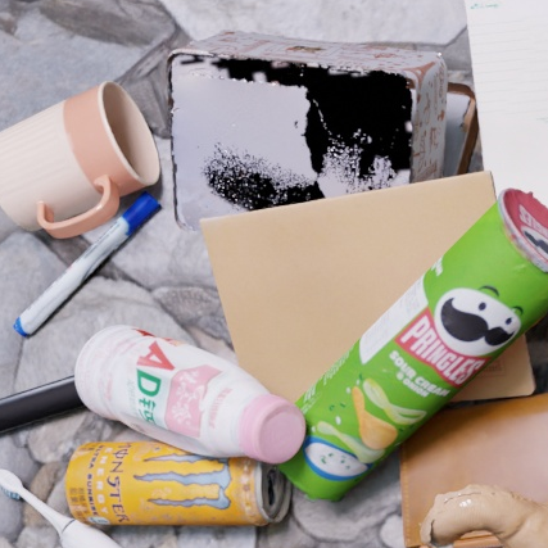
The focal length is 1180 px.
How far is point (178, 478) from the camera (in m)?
0.774
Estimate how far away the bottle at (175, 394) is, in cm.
77.9
